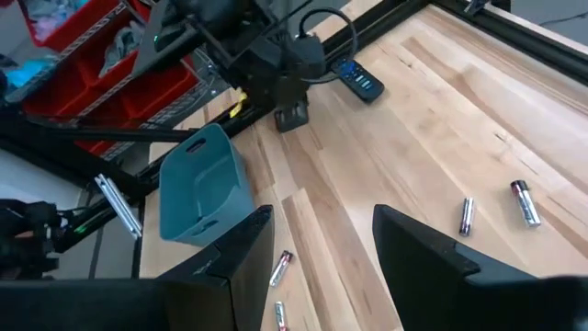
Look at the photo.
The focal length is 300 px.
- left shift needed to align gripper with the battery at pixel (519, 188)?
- No.
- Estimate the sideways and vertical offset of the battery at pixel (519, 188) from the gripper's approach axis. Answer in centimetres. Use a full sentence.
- In the end effector's frame, pointing the fingers straight at the battery at pixel (519, 188) calls for a shift of 22.6 centimetres to the right and 7.8 centimetres down.
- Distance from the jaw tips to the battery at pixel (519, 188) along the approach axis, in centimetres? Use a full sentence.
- The battery at pixel (519, 188) lies ahead of the gripper tips, along the gripper axis, by 19.5 centimetres.
